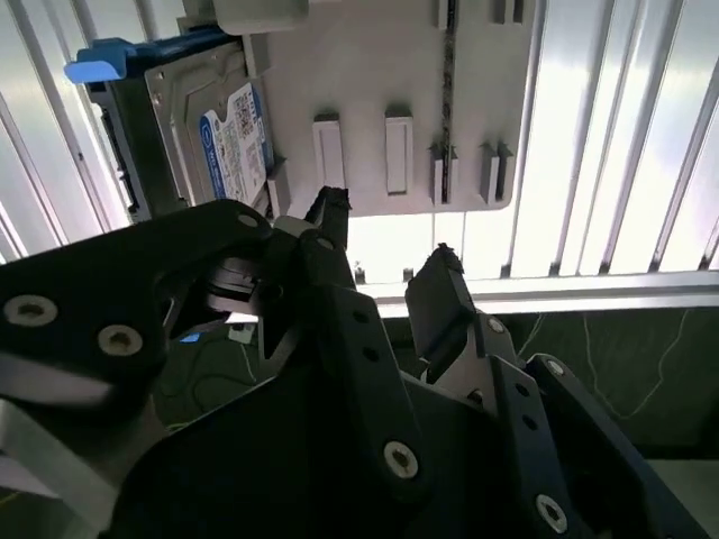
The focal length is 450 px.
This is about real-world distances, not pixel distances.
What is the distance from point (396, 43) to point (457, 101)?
54 millimetres

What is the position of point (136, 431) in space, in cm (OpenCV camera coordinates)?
(-3.2, 2.4, 6.4)

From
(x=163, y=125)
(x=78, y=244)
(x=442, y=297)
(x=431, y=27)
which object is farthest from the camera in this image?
(x=431, y=27)

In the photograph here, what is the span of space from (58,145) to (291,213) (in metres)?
0.17

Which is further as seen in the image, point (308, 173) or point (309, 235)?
point (308, 173)

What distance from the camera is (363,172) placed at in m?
0.31

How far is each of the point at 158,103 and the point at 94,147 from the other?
0.21 metres

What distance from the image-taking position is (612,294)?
37.6 cm

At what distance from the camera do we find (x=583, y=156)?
31.3 cm

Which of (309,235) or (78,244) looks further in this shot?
(309,235)

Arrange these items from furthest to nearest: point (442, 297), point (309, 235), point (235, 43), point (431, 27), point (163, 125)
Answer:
point (431, 27) → point (235, 43) → point (163, 125) → point (442, 297) → point (309, 235)

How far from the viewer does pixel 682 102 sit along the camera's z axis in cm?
29.2

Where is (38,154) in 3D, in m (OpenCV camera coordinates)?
(-0.234, -0.083, 0.324)

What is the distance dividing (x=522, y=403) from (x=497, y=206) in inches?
9.26

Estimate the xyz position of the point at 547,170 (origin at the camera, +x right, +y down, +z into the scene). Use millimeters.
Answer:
(137, -70, 320)

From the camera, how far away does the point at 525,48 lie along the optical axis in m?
0.27

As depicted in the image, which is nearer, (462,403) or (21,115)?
(462,403)

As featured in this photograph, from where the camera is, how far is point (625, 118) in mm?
299

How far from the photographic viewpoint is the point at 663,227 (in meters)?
0.34

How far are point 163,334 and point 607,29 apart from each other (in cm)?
31.6

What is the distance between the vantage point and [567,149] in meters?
0.31

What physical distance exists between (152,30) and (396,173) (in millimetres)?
180

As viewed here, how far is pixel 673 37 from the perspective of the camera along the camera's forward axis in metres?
0.27
